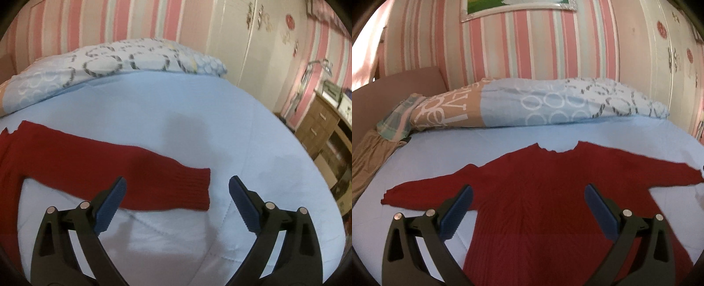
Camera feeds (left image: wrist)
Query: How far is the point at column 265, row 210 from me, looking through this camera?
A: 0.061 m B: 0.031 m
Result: A
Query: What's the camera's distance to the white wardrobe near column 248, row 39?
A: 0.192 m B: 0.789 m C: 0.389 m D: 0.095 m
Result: B
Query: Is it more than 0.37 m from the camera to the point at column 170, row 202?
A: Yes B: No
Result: B
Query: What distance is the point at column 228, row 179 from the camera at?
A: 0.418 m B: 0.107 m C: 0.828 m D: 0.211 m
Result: D
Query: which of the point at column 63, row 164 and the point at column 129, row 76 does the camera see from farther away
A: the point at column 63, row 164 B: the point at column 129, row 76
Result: B
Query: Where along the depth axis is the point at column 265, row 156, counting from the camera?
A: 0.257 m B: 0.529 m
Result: A
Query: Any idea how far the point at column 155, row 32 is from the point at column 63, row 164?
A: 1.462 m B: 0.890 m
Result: A
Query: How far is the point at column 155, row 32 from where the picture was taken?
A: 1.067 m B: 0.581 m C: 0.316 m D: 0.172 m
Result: A
